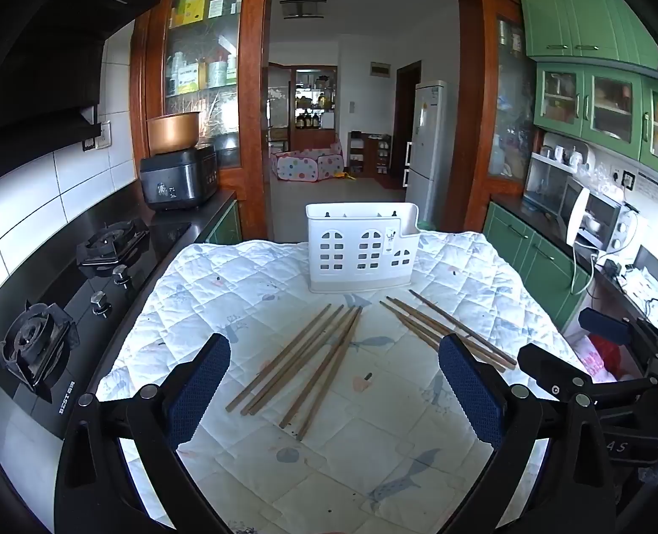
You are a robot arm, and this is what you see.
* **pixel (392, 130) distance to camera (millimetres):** 4069
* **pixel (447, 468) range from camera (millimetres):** 198
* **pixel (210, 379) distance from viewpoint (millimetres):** 92
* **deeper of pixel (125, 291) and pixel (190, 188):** pixel (190, 188)
